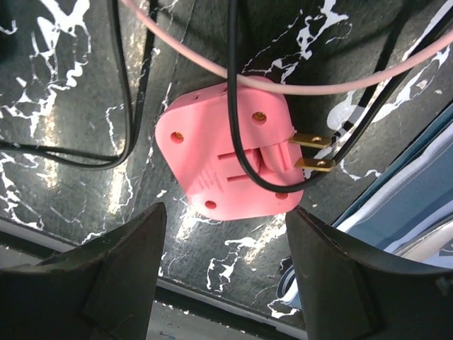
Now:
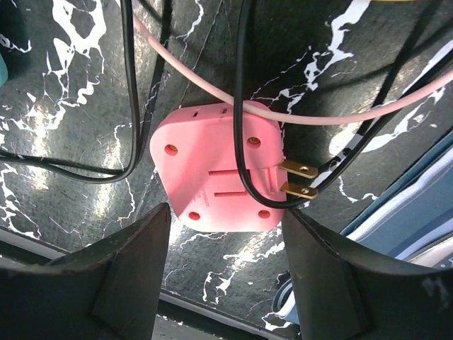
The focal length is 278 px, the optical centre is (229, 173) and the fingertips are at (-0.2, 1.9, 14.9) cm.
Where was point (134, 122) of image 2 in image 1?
[126, 103]
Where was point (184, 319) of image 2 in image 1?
[190, 308]
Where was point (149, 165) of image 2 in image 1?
[144, 148]
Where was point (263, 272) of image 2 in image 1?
[266, 257]
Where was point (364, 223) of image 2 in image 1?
[368, 202]
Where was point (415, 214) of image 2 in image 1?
[422, 190]
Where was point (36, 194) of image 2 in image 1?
[35, 183]
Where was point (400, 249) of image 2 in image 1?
[407, 229]
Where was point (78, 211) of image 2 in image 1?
[77, 199]
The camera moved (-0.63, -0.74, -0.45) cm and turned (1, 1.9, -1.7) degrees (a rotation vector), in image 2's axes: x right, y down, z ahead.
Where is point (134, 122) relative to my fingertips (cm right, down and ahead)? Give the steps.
Match in image 1: (126, 103)
Lens distortion: small
Corrected for the turn = (126, 103) rotated by (-1, -1.9, 1.7) degrees = (118, 104)
Disparity in y = 104 - 122 = -18 px
Pixels from centre = 104 - 173 = -69 px
Depth = (focal length * move down - pixels from centre * move ahead) / disparity = (278 * (-0.74) - (-69) * (-0.45)) / (-18) = (-205.72 - 31.05) / (-18) = -236.77 / (-18) = 13.2 cm
Right of the camera = (x - centre x) * depth / focal length = (134 - 229) * 13.2 / 278 = -4.5 cm
Down from the camera = (y - centre y) * depth / focal length = (122 - 173) * 13.2 / 278 = -2.4 cm
From the fingertips = (right, down, depth) - fingertips = (-4.5, -2.4, 13.2) - (-0.2, 1.9, 14.9) = (-4.3, -4.3, -1.7) cm
Between the fingers? no
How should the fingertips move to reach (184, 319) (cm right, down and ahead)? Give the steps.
Match in image 1: (190, 308)
Lens distortion: small
Corrected for the turn = (190, 308) rotated by (-1, -1.9, 1.7) degrees = (176, 313)
Disparity in x = 176 - 184 = -8 px, too small to triangulate
Estimated depth ~ 25.5 cm
Right of the camera ~ -4.2 cm
Down from the camera ~ 13.6 cm
From the fingertips = (right, down, depth) - fingertips = (-4.2, 13.6, 25.5) - (-0.2, 1.9, 14.9) = (-4.0, 11.7, 10.6) cm
Between the fingers? no
